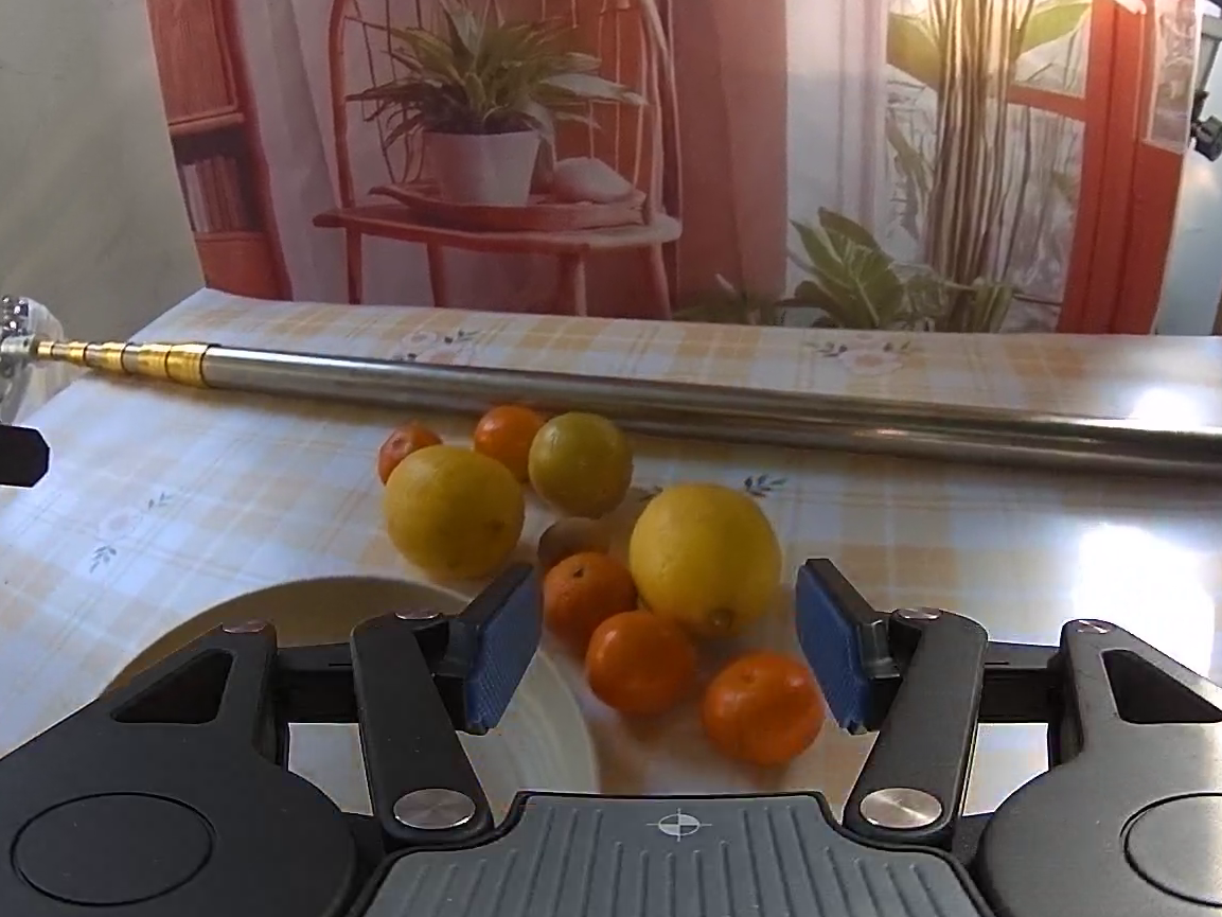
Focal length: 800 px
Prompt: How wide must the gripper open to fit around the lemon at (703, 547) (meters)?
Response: 0.056 meters

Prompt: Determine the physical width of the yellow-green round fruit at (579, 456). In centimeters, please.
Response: 4.6 centimeters

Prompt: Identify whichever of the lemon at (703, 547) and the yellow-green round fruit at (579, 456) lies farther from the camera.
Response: The yellow-green round fruit

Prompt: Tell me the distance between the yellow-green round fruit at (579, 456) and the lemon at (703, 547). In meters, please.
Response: 0.092 meters

